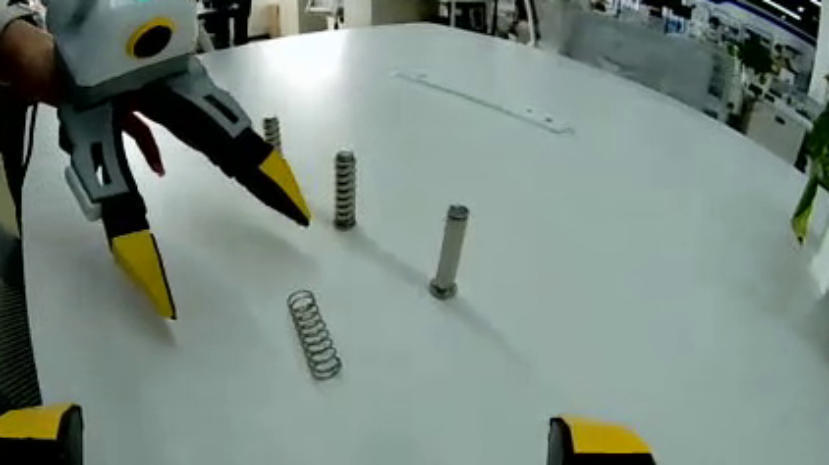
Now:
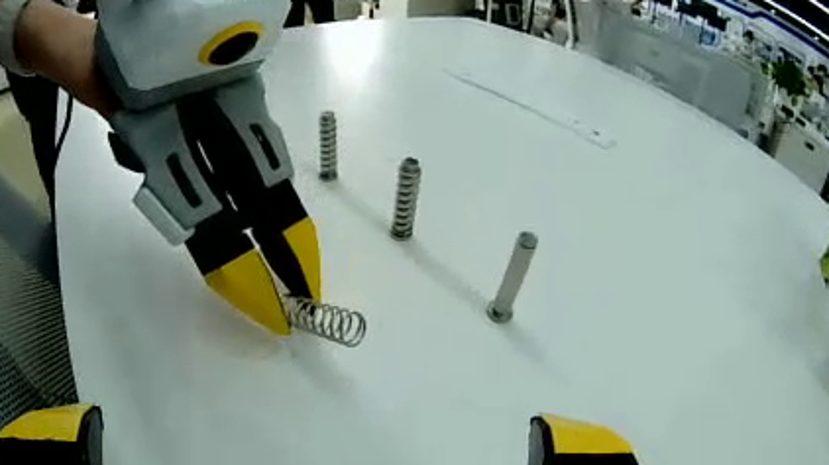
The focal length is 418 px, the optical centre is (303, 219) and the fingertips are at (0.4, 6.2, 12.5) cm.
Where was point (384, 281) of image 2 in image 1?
[330, 269]
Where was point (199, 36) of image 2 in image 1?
[119, 33]
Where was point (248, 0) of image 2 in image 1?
[154, 1]
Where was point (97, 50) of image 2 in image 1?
[55, 59]
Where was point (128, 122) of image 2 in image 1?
[70, 115]
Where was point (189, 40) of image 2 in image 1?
[112, 38]
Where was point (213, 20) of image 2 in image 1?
[127, 19]
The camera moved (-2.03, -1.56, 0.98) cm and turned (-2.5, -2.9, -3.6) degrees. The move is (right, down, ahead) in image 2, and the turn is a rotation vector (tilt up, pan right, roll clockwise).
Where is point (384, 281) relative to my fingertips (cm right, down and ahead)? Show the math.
In image 1: (330, 269)
Lens distortion: small
With the camera's turn undone = (330, 269) rotated by (2.5, 2.9, 3.6) degrees = (349, 253)
Parallax in x = 349 - 384 = -35 px
Pixels from centre = 349 - 303 = 46 px
Depth = (focal length * move right - pixels from centre * move ahead) / parallax = (418 * (-2.03) - 46 * 0.98) / (-35) = (-848.54 - 45.08) / (-35) = -893.62 / (-35) = 25.5 cm
Right of the camera = (x - centre x) * depth / focal length = (384 - 303) * 25.5 / 418 = 4.9 cm
Down from the camera = (y - centre y) * depth / focal length = (281 - 219) * 25.5 / 418 = 3.8 cm
From the fingertips = (right, down, depth) - fingertips = (4.9, 3.8, 25.5) - (0.4, 6.2, 12.5) = (4.5, -2.4, 13.0) cm
Between the fingers? no
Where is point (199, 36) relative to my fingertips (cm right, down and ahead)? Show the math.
In image 1: (119, 33)
Lens distortion: too large to triangulate
Estimated depth ~ 13.9 cm
Right of the camera ~ -3.8 cm
Down from the camera ~ -6.7 cm
From the fingertips = (right, down, depth) - fingertips = (-3.8, -6.7, 13.9) - (0.4, 6.2, 12.5) = (-4.2, -12.9, 1.4) cm
Between the fingers? no
